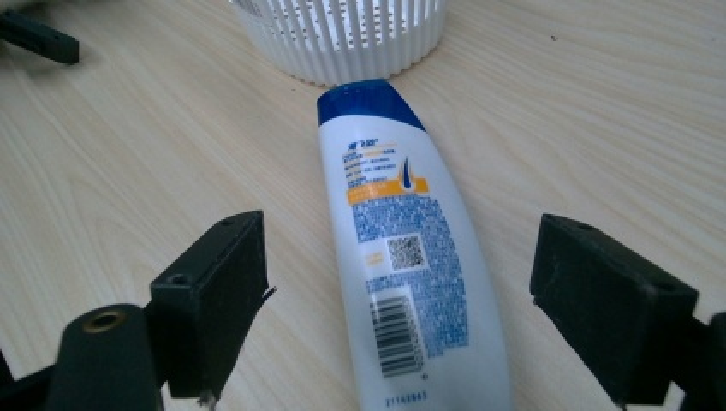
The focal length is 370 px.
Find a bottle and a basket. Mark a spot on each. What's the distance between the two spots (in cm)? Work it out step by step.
Bottle: pixel (403, 240), depth ≈ 14.6 cm
Basket: pixel (343, 35), depth ≈ 19.4 cm
Offset across the image ≈ 10.6 cm
Depth offset = 19.4 - 14.6 = 4.8 cm
Total distance = sqrt(offset across the image^2 + depth offset^2) = sqrt(10.6^2 + 4.8^2) = 11.6 cm
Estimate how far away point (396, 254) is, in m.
0.144
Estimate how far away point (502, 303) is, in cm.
16.4
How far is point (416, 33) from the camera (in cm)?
21.2
